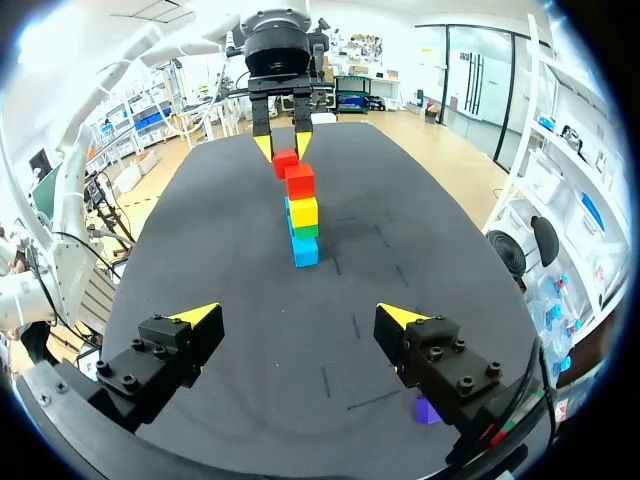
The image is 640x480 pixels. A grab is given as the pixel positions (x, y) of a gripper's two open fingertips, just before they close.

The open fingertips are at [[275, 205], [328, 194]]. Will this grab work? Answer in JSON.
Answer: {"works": true}

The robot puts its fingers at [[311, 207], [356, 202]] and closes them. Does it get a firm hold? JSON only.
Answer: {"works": false, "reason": "slips"}

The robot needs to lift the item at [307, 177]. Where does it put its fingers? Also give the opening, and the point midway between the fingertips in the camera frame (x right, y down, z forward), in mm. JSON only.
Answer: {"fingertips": [[279, 203], [324, 197]], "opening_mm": 51, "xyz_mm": [-6, -37, 239]}

